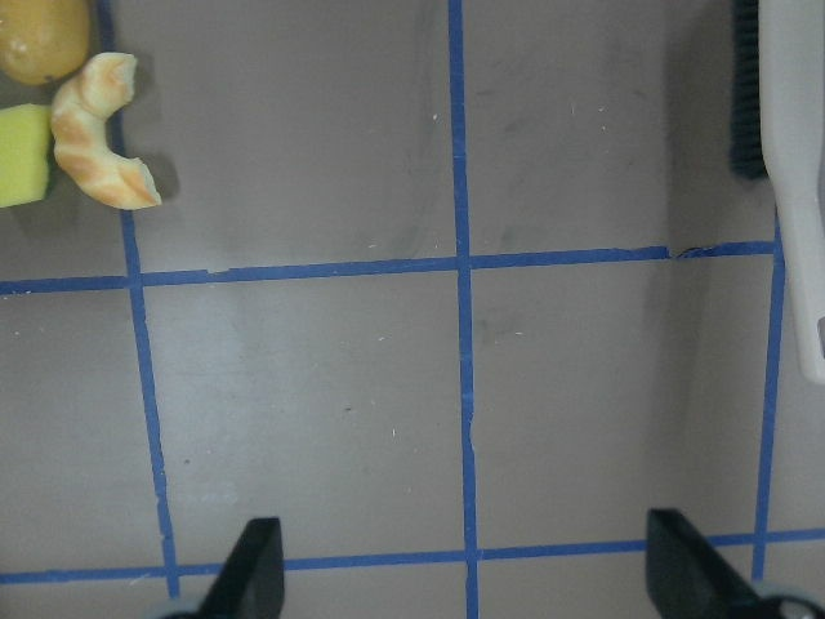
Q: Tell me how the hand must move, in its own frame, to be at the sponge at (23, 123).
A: left: 0.280 m, up: 0.159 m and forward: 0.259 m
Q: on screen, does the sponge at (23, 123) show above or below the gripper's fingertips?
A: above
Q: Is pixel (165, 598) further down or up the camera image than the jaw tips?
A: down
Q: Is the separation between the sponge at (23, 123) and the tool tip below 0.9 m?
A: yep
